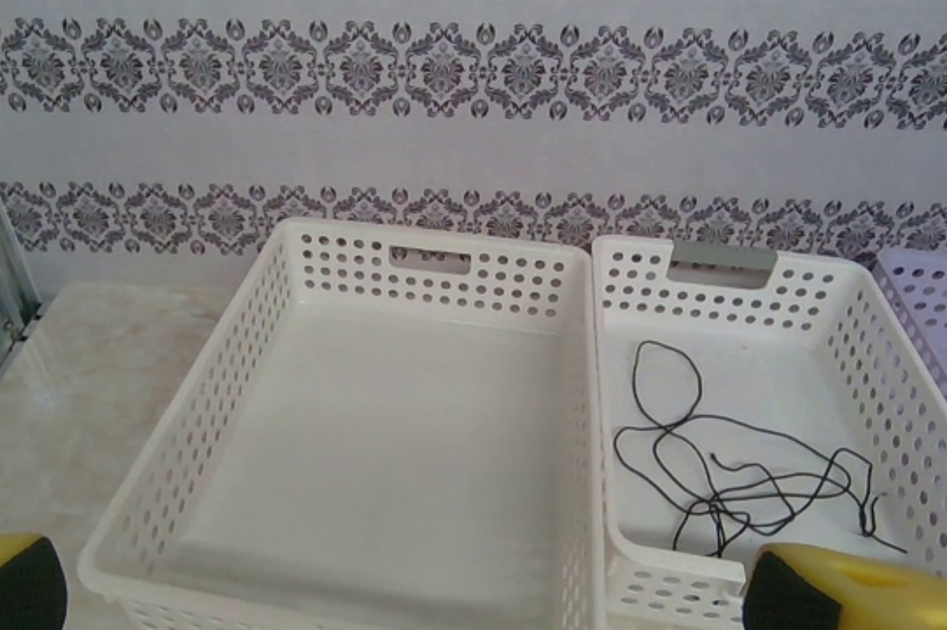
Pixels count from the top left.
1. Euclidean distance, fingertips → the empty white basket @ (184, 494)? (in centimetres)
37.2
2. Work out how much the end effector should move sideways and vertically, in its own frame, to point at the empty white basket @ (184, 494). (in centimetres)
left 13.7 and down 21.5
